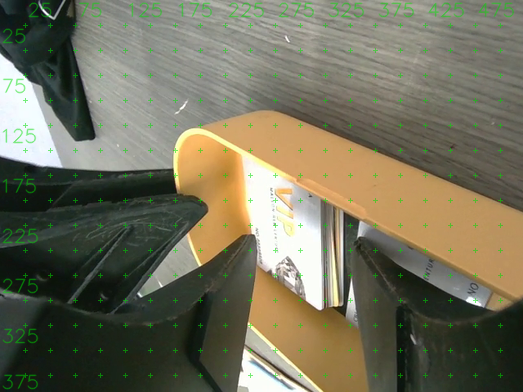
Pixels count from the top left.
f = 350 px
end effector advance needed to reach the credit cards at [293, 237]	1.2 cm.
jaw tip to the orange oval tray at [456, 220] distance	6.8 cm.
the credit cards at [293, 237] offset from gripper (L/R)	0.4 cm left.
